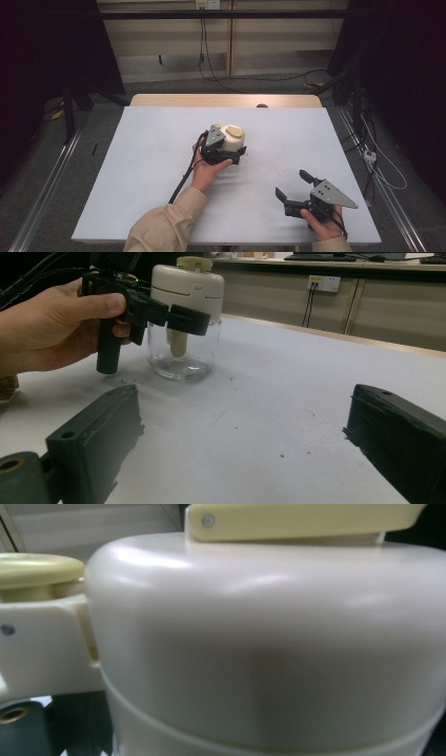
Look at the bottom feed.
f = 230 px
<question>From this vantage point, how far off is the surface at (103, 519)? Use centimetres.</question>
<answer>112.8 centimetres</answer>
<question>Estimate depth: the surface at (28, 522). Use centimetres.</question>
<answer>99.6 centimetres</answer>
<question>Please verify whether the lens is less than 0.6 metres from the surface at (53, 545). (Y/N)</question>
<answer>N</answer>
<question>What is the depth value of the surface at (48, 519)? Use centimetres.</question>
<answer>102.8 centimetres</answer>
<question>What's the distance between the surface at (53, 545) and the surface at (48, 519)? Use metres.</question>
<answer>0.114 metres</answer>
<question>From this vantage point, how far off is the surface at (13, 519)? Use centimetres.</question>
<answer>96.5 centimetres</answer>
